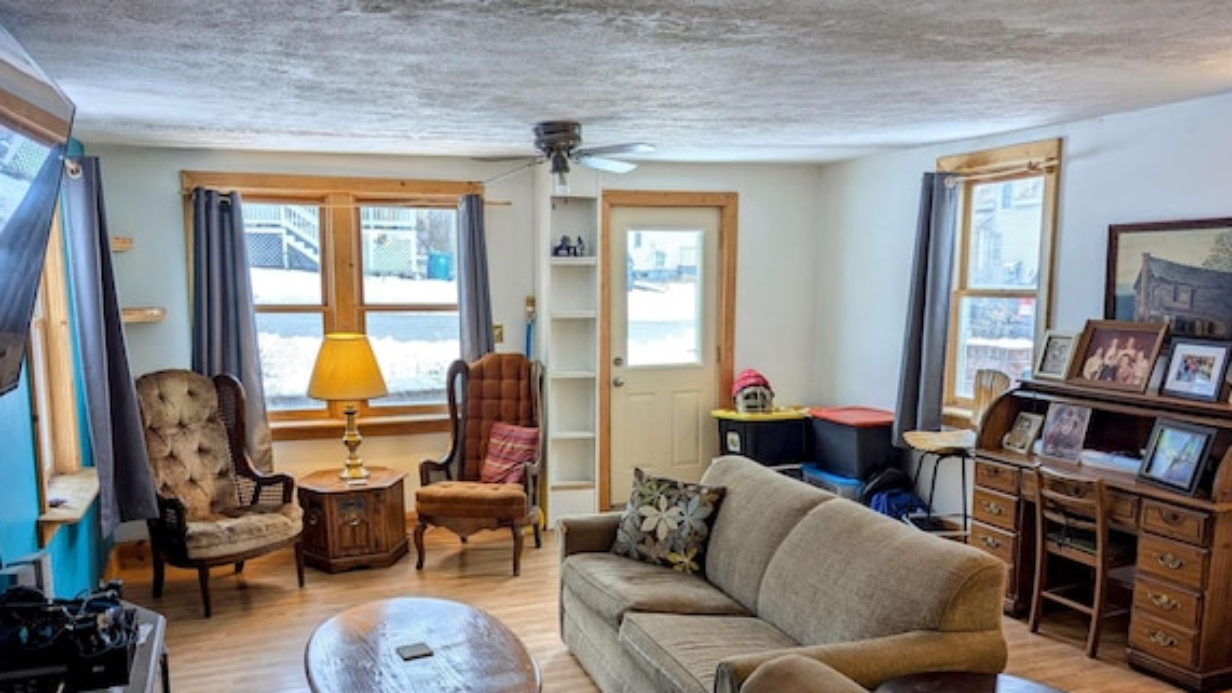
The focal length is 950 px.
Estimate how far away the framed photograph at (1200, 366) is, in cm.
392.4
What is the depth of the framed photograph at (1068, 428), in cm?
436.3
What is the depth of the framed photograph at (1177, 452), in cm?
377.3
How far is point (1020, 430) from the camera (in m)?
4.58
